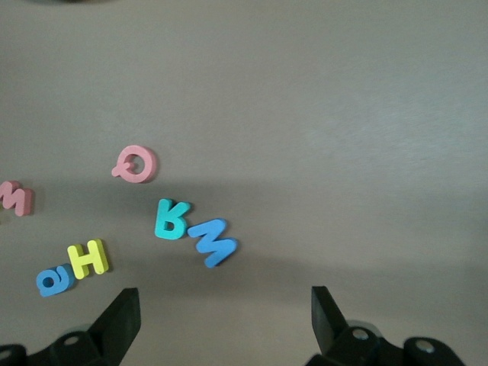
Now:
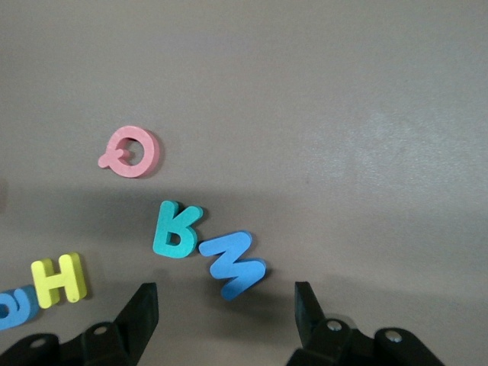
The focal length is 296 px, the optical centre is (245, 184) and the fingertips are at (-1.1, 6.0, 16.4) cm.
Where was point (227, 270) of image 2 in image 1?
[208, 246]
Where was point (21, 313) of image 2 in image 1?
[63, 283]
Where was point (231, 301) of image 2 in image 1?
[212, 268]
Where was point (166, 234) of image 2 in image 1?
[164, 223]
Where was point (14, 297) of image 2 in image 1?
[56, 272]
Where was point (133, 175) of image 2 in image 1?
[138, 181]
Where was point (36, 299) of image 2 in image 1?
[73, 273]
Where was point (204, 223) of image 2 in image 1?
[191, 213]
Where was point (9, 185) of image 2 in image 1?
[46, 190]
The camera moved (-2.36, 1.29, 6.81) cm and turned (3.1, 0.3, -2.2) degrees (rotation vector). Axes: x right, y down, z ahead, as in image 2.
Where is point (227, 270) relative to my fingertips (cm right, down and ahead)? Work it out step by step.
Match in image 1: (208, 246)
Lens distortion: small
Without the rotation = (208, 246) rotated by (-3.1, -0.3, 2.2) degrees = (203, 261)
Shift in x = 203 − 227 = -24 px
Pixels from centre = 203 − 245 = -42 px
Depth = (focal length × move right − pixels from centre × move ahead) ÷ shift = (296 × (-2.36) − (-42) × 6.81) ÷ (-24) = (-698.56 − (-286.02)) ÷ (-24) = -412.54 ÷ (-24) = 17.2 cm
Right of the camera = (x − centre x) × depth ÷ focal length = (227 − 245) × 17.2 ÷ 296 = -1.0 cm
Down from the camera = (y − centre y) × depth ÷ focal length = (270 − 184) × 17.2 ÷ 296 = 5.0 cm
From the fingertips = (right, down, depth) − fingertips = (-1.0, 5.0, 17.2) − (-1.1, 6.0, 16.4) = (0.1, -1.0, 0.8) cm
Would closing now pinch that exact spot? maybe
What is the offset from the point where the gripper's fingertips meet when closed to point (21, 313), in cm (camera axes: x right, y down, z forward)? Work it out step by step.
Match in image 1: (63, 283)
Lens distortion: small
Without the rotation = (63, 283) rotated by (-3.1, -0.3, 2.2) degrees = (53, 294)
Shift in x = 53 − 21 = 32 px
Pixels from centre = 53 − 245 = -192 px
Depth = (focal length × move right − pixels from centre × move ahead) ÷ shift = (296 × (-2.36) − (-192) × 6.81) ÷ 32 = (-698.56 − (-1307.52)) ÷ 32 = 608.96 ÷ 32 = 19.0 cm
Right of the camera ≈ -14.5 cm
Down from the camera ≈ 8.5 cm
From the fingertips = (right, down, depth) − fingertips = (-14.5, 8.5, 19.0) − (-1.1, 6.0, 16.4) = (-13.4, 2.5, 2.6) cm
Would closing now pinch that exact spot? no
